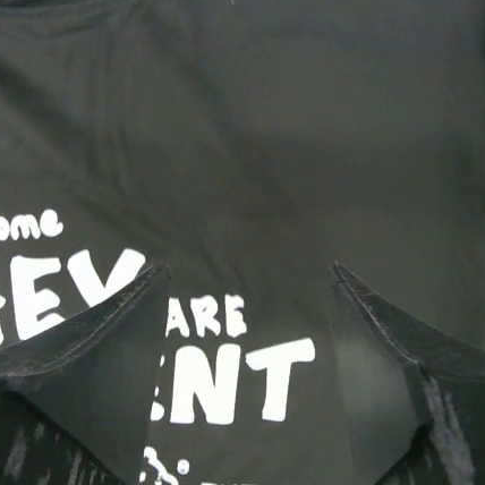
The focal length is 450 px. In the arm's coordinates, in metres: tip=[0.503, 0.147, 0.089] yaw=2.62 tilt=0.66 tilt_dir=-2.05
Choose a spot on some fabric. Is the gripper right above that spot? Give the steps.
Fabric: pixel (243, 116)
Spot straight below the gripper: (257, 227)
Gap right in the picture ≈ -0.006 m
Gap up in the picture ≈ 0.052 m
Picture right, in the arm's axes = (cos(yaw), sin(yaw)) = (cos(2.62), sin(2.62)) = (-0.867, 0.498)
Picture up, in the arm's axes = (-sin(yaw), cos(yaw)) = (-0.498, -0.867)
Move = gap right · picture right + gap up · picture up = -0.006 · (-0.867, 0.498) + 0.052 · (-0.498, -0.867) = (-0.021, -0.048) m
Goal = tip + move = (0.503, 0.147) + (-0.021, -0.048) = (0.482, 0.099) m
Length of the move = √((-0.021)² + (-0.048)²) = 0.052 m
Lined up (within 0.02 m)? 0.052 ≥ 0.02, so no
